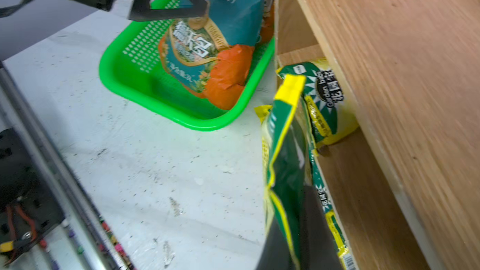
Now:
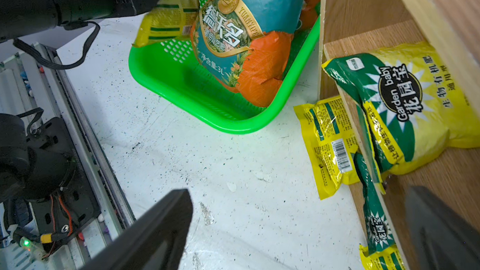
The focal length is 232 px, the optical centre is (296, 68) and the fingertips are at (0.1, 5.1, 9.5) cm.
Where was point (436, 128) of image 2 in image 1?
[351, 110]
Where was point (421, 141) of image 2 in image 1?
[341, 119]
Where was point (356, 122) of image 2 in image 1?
[299, 109]
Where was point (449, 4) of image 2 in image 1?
[329, 35]
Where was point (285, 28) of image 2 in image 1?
[247, 42]
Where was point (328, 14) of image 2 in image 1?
[280, 33]
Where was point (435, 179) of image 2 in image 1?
[353, 146]
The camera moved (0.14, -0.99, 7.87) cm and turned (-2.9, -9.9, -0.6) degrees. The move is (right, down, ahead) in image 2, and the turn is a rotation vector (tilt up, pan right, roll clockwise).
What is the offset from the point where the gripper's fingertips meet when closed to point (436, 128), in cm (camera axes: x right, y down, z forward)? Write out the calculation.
Same point in image 1: (351, 110)
Lens distortion: small
Corrected for the turn = (351, 110) rotated by (2.9, 9.9, 0.6) degrees = (395, 101)
Shift in x = 395 − 436 = -41 px
Pixels from centre = 395 − 296 = 99 px
Depth = (focal length × move right − pixels from centre × move ahead) ÷ shift = (232 × 0.14 − 99 × 7.87) ÷ (-41) = (32.48 − 779.13) ÷ (-41) = -746.65 ÷ (-41) = 18.2 cm
Right of the camera ≈ 11.0 cm
Down from the camera ≈ 4.4 cm
Offset = (right, down, depth) − fingertips = (11.0, 4.4, 18.2) − (0.1, 5.1, 9.5) = (10.9, -0.7, 8.7) cm
Would the fingertips close on that exact spot? no
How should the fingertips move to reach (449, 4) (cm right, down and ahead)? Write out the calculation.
Same point in image 1: (329, 35)
Lens distortion: small
Corrected for the turn = (329, 35) rotated by (2.9, 9.9, 0.6) degrees = (372, 22)
Shift in x = 372 − 449 = -77 px
Pixels from centre = 372 − 296 = 76 px
Depth = (focal length × move right − pixels from centre × move ahead) ÷ shift = (232 × 0.14 − 76 × 7.87) ÷ (-77) = (32.48 − 598.12) ÷ (-77) = -565.64 ÷ (-77) = 7.3 cm
Right of the camera = (x − centre x) × depth ÷ focal length = (449 − 296) × 7.3 ÷ 232 = 4.8 cm
Down from the camera = (y − centre y) × depth ÷ focal length = (4 − 68) × 7.3 ÷ 232 = -2.0 cm
Offset = (right, down, depth) − fingertips = (4.8, -2.0, 7.3) − (0.1, 5.1, 9.5) = (4.7, -7.1, -2.2) cm
Would the fingertips close on that exact spot? no
